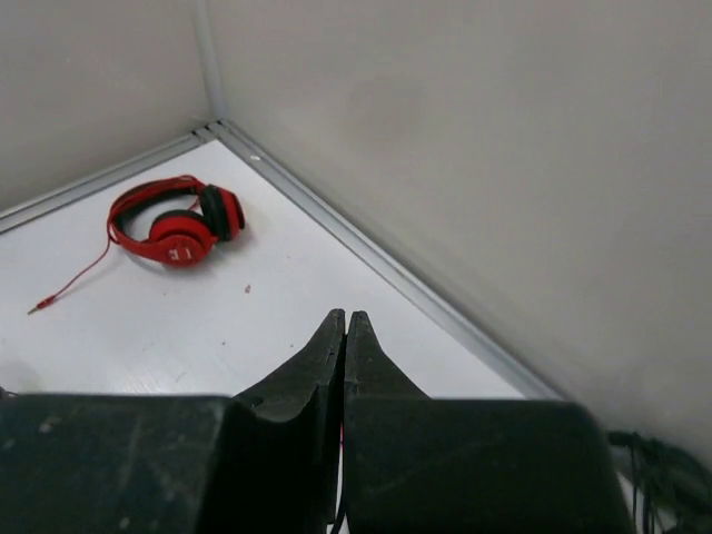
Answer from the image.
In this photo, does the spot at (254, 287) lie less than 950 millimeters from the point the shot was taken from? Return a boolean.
True
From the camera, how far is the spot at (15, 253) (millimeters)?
About 640 millimeters.
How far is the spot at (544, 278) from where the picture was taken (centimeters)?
About 53.6 centimeters.
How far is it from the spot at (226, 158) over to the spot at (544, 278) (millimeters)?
About 598 millimeters.
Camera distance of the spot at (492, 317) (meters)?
About 0.645 meters.
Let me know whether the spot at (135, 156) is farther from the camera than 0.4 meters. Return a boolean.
True
